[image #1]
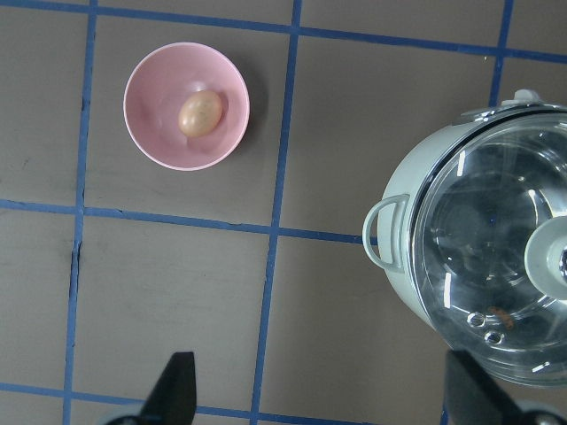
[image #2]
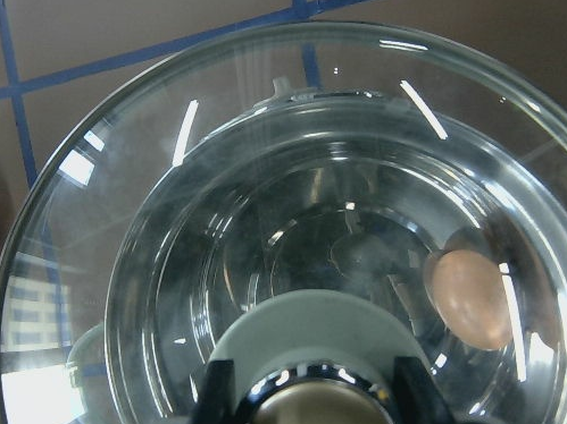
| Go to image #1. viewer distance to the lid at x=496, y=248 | 445 mm |
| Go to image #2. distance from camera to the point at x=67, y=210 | 212 mm |
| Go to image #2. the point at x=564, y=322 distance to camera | 220 mm |
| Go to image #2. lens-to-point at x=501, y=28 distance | 351 mm |
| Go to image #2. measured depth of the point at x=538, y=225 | 218 mm |
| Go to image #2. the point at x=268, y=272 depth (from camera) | 294 mm |
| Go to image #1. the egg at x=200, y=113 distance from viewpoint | 458 mm |
